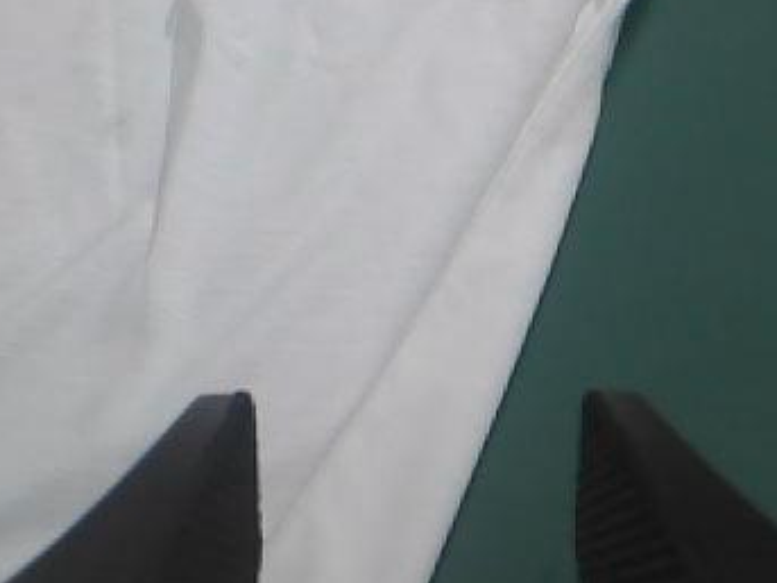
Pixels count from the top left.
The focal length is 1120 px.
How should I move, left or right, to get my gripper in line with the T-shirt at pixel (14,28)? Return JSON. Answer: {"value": "left"}
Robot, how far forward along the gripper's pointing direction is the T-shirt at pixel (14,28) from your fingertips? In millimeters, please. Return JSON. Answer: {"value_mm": 243}
